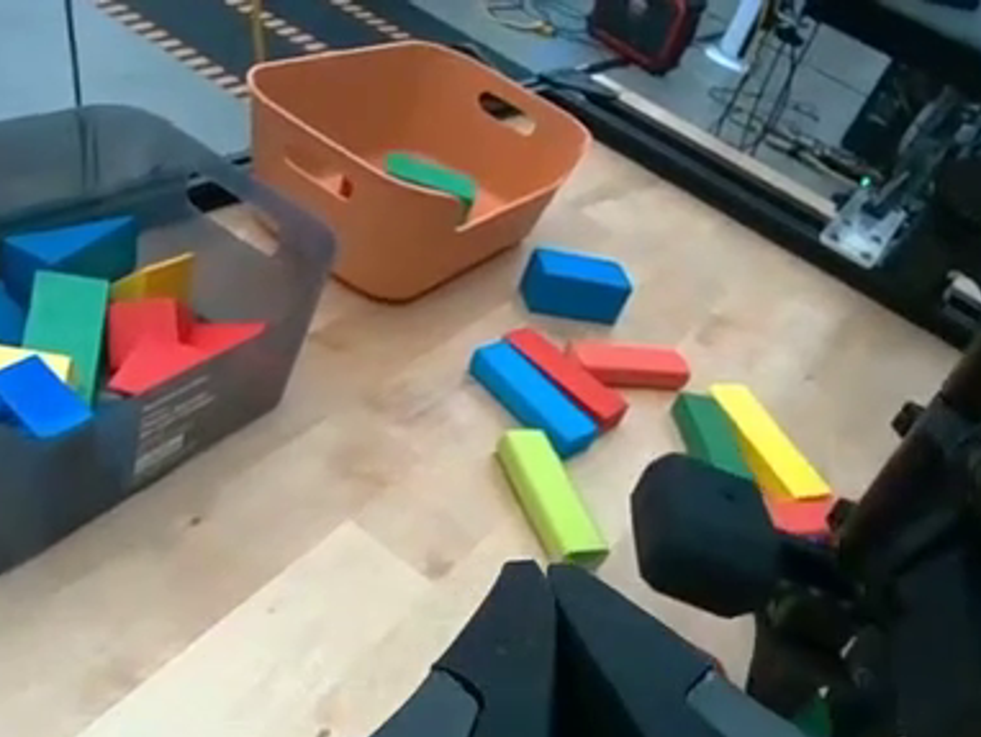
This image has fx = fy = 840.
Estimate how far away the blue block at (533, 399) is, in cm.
45.5
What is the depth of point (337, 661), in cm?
30.6
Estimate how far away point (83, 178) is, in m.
0.384
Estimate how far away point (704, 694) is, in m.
0.069
